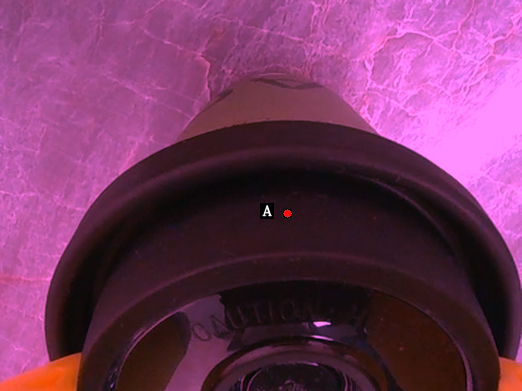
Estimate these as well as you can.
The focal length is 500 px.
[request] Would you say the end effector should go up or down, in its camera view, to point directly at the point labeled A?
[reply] Up
